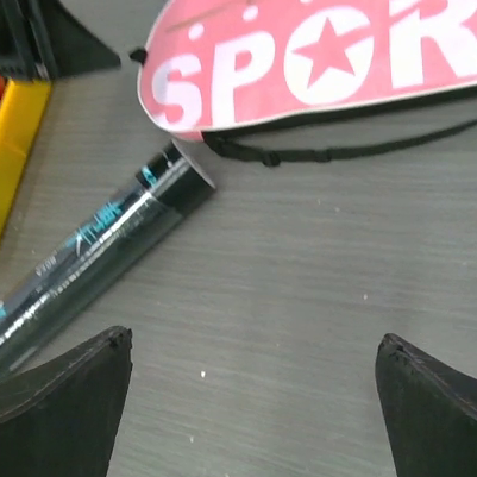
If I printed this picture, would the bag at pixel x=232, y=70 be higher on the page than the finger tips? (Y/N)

Y

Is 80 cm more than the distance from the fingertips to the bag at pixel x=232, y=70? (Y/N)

Y

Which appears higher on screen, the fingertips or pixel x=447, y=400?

the fingertips

